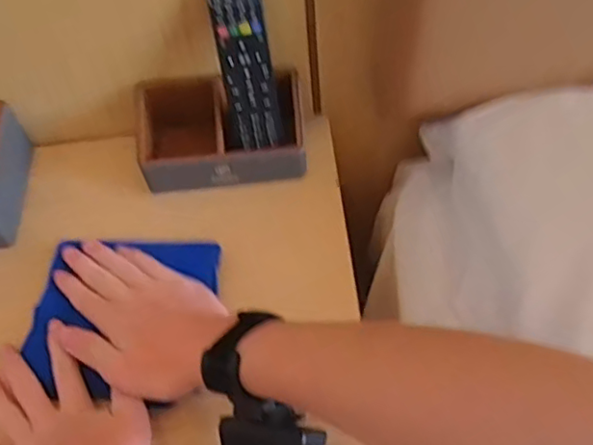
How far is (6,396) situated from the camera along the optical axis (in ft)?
1.59

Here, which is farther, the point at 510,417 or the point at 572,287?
the point at 572,287

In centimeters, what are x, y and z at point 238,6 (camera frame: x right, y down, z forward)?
(-4.9, -18.1, 51.5)

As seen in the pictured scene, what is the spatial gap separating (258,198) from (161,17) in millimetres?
190

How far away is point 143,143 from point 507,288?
0.35m

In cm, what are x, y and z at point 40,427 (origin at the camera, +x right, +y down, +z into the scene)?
(-19.3, 15.4, 46.2)

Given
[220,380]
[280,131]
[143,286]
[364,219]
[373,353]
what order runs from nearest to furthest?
[373,353] → [220,380] → [143,286] → [280,131] → [364,219]

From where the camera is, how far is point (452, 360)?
0.29 metres

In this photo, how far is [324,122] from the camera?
642 millimetres

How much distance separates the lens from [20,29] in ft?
1.85

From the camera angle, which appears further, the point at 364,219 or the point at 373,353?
the point at 364,219

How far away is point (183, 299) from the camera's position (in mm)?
505

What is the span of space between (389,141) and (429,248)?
0.18 metres

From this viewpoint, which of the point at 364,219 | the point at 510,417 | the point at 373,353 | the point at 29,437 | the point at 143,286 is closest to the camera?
the point at 510,417

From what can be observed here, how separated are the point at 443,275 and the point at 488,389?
28.9cm

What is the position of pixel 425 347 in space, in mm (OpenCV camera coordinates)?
(64, 61, 301)

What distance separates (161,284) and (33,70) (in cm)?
24.9

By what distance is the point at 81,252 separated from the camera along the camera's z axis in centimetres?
54.9

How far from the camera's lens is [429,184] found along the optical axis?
2.052 ft

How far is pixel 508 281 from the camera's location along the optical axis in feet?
1.57

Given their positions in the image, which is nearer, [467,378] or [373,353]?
[467,378]

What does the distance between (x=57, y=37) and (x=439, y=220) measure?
39.9 centimetres

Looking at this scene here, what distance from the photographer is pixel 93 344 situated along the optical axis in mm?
478
